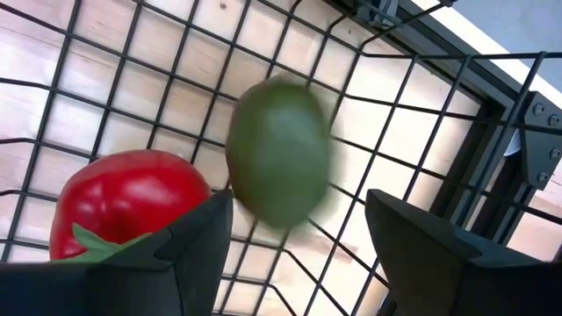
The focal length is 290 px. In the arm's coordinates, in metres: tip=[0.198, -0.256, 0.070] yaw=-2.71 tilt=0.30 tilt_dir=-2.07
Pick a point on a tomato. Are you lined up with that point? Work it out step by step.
Tomato: at (127, 204)
Where the gripper would land: (266, 163)
Gap right in the image ≈ -0.067 m
Gap up in the image ≈ 0.000 m
Image right, in the arm's axes = (cos(yaw), sin(yaw)) = (cos(-2.71), sin(-2.71)) = (-0.908, -0.418)
Image up, in the arm's axes = (-sin(yaw), cos(yaw)) = (0.418, -0.908)
Move = gap right × image right + gap up × image up = -0.067 × (-0.908, -0.418) + 0.000 × (0.418, -0.908) = (0.061, 0.028) m
Target = tip + move = (0.198, -0.256) + (0.061, 0.028) = (0.259, -0.228) m
Distance to move = √(0.061² + 0.028²) = 0.067 m
Lined up (within 0.02 m)? 0.067 ≥ 0.02, so no
